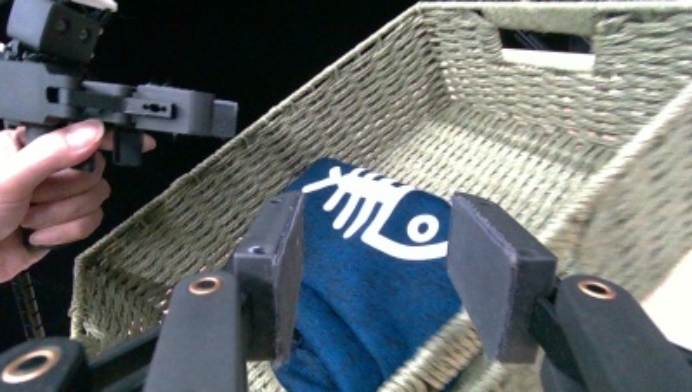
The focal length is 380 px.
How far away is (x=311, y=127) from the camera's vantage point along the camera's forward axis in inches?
13.94

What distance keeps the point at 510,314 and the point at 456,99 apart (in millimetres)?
378

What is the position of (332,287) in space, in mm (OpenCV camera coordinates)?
(-9, 59, 244)

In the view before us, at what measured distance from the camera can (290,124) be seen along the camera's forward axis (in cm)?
34.2

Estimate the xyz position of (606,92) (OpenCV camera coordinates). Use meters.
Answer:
(0.185, -0.074, 0.269)

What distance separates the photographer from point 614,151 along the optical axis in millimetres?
292

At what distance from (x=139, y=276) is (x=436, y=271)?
25.0 cm

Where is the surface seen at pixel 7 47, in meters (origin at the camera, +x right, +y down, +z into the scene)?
(-0.191, -0.084, 0.207)

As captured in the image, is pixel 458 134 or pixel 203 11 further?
pixel 203 11

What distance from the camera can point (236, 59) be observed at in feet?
2.84

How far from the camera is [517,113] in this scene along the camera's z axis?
35.8 cm

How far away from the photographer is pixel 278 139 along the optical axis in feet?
1.12

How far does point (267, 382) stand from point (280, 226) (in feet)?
0.75

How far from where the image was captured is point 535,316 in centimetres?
7.3

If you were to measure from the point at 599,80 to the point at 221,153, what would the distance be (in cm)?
29.4

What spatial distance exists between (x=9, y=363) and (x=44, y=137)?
194 millimetres

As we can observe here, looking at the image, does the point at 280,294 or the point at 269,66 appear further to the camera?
the point at 269,66

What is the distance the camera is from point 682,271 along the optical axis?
221 mm

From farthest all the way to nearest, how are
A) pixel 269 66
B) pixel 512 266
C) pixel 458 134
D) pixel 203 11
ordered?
pixel 269 66, pixel 203 11, pixel 458 134, pixel 512 266

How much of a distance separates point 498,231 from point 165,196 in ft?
0.95

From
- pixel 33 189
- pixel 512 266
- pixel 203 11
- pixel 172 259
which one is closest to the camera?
pixel 512 266

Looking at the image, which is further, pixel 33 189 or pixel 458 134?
pixel 458 134

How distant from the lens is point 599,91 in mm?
273
